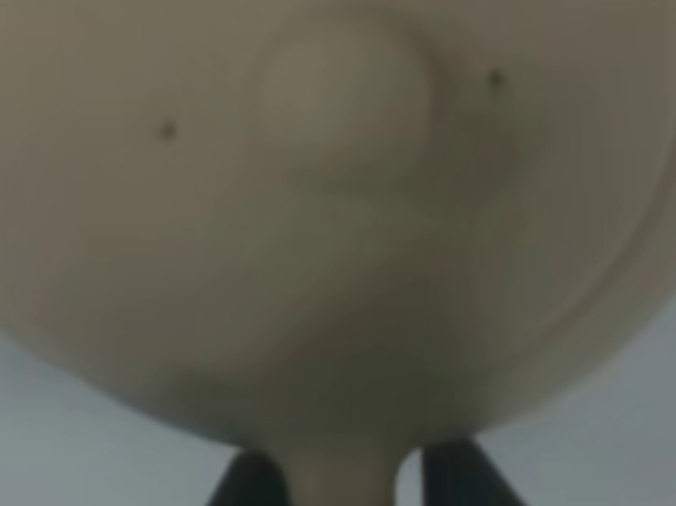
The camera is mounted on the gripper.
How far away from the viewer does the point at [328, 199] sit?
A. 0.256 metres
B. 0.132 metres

B

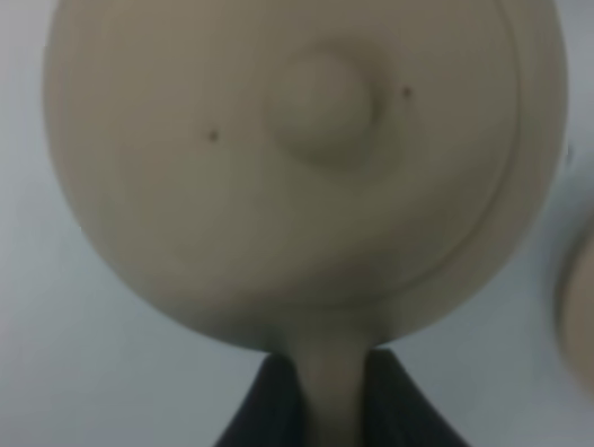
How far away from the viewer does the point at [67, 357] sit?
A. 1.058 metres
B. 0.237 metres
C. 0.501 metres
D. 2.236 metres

B

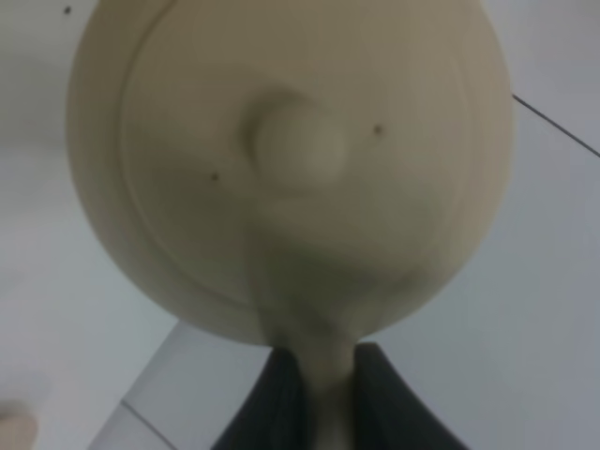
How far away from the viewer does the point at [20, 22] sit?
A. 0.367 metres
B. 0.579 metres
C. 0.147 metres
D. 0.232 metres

C

